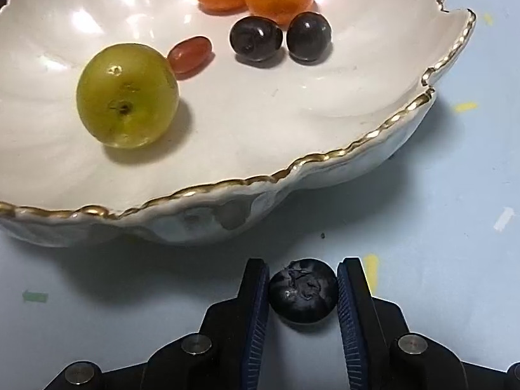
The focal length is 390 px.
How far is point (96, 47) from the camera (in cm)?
23.6
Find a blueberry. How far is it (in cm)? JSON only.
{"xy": [303, 291], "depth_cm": 11.9}
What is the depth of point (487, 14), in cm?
26.8
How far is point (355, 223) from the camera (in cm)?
15.9
